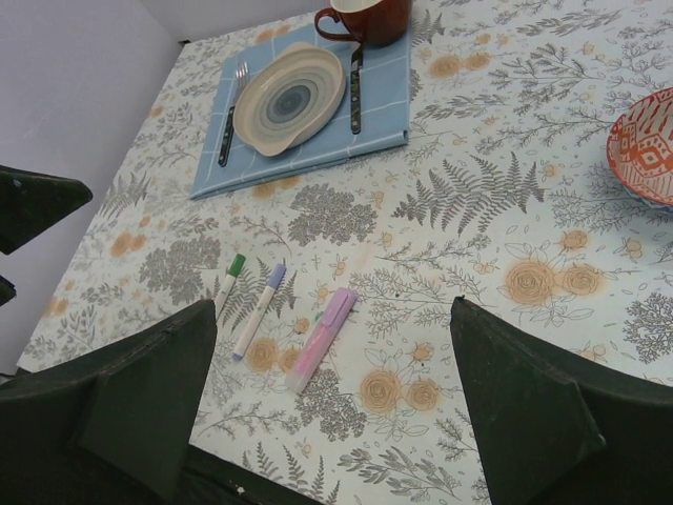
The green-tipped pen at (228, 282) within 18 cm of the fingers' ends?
no

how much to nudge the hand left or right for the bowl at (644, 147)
right by 27.1 cm

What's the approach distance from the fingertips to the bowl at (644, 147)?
22.5 cm

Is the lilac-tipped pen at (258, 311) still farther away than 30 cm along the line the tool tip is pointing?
no

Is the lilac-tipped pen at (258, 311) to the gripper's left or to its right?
left

